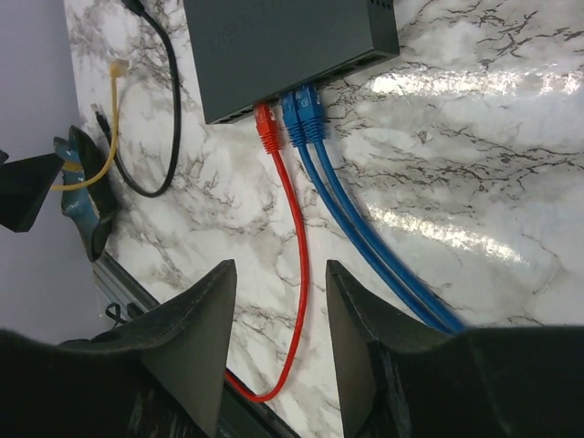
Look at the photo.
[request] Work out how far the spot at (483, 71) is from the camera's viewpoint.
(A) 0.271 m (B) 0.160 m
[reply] (B) 0.160 m
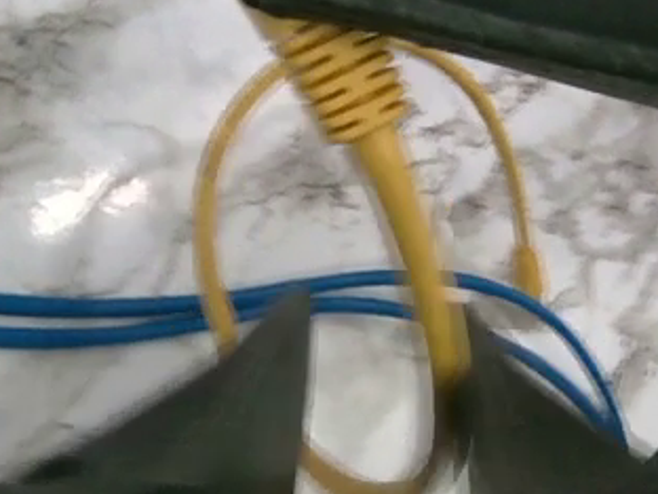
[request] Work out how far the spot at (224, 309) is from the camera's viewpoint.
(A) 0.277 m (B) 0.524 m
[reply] (A) 0.277 m
